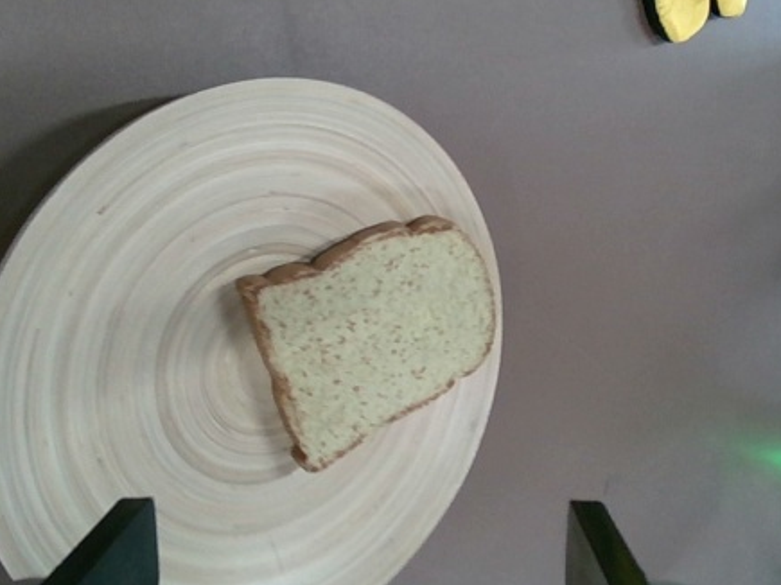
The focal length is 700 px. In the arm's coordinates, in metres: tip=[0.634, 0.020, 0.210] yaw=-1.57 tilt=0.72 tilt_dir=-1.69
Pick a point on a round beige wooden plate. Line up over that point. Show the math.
Round beige wooden plate: pixel (119, 379)
Going straight down, the gripper lands at: (90, 364)
Error right in the picture ≈ 0.014 m
Error up in the picture ≈ -0.011 m
Picture right, in the arm's axes = (cos(yaw), sin(yaw)) = (cos(-1.57), sin(-1.57)) = (0.001, -1.000)
Picture up, in the arm's axes = (-sin(yaw), cos(yaw)) = (1.000, 0.001)
Move = error right × picture right + error up × picture up = 0.014 × (0.001, -1.000) + (-0.011) × (1.000, 0.001) = (-0.011, -0.014) m
New position = tip + move = (0.634, 0.020) + (-0.011, -0.014) = (0.623, 0.006) m
Distance to move = √((-0.011)² + (-0.014)²) = 0.018 m
Lined up to begin with (within 0.02 m)? 0.018 < 0.02, so yes
